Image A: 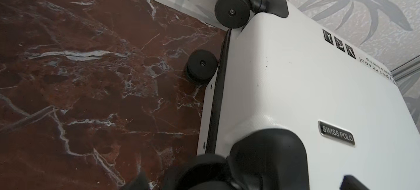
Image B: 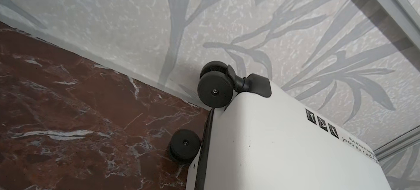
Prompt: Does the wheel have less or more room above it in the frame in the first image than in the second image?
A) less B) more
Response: A

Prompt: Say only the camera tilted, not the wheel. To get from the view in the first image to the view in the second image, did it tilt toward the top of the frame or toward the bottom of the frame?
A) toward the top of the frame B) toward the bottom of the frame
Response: A

